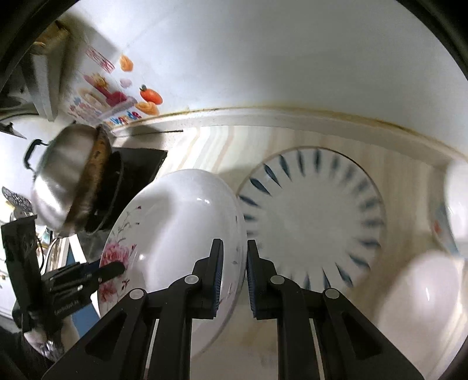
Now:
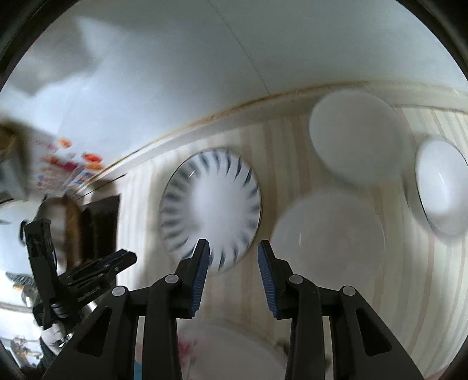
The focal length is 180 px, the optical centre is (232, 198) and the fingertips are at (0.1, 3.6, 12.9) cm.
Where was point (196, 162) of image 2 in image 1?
[306, 157]
